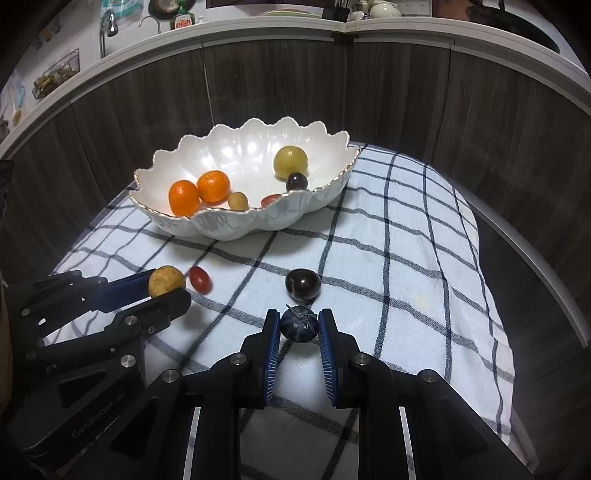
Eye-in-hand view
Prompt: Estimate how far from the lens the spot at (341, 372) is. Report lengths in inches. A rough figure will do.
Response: 3 inches or so.

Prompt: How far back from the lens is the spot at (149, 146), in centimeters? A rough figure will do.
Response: The depth is 48 centimeters.

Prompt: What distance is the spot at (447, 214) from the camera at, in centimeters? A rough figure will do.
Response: The depth is 25 centimeters.

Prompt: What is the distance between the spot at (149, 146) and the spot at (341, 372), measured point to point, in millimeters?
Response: That's roughly 680 millimeters.

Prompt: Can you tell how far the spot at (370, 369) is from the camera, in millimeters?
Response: About 72 millimeters from the camera.

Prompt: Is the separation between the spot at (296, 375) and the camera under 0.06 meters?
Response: Nope.

